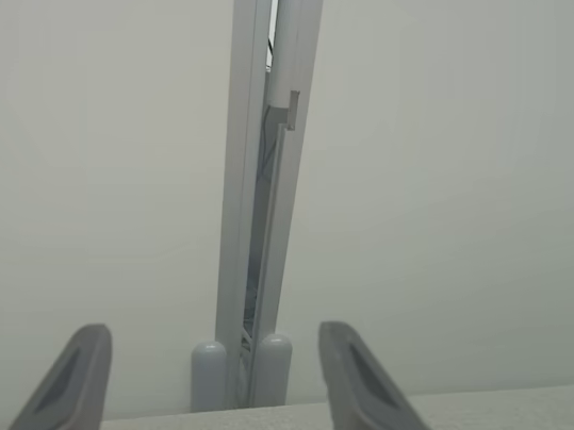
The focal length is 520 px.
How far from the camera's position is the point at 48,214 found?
0.448 meters

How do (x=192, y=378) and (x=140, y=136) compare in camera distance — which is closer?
(x=140, y=136)

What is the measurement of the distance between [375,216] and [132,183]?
247 millimetres

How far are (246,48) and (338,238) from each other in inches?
8.19

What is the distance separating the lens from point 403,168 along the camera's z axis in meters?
0.540

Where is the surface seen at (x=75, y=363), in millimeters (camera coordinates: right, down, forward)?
(-37, 26, 84)

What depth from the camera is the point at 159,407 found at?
0.553m

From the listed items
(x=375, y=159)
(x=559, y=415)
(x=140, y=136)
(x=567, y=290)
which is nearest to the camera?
(x=559, y=415)

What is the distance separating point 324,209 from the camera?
0.536 m

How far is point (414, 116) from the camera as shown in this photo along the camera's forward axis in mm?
523

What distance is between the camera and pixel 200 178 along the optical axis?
1.570ft

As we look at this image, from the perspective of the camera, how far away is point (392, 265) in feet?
1.904

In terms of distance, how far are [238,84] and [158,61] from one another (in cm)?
7.0

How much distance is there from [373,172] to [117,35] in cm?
26.5

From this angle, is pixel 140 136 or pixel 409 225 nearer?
pixel 140 136

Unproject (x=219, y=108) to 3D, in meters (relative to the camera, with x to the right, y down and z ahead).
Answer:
(-0.058, -0.091, 0.463)

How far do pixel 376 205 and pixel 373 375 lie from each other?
0.468 m

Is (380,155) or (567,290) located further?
(567,290)

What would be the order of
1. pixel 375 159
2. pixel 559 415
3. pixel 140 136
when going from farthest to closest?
pixel 375 159
pixel 140 136
pixel 559 415

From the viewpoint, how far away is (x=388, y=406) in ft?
0.265

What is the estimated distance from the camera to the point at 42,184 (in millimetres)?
438

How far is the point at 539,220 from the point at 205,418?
1.518 feet

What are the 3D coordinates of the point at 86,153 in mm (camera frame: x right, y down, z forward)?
(-171, -53, 440)
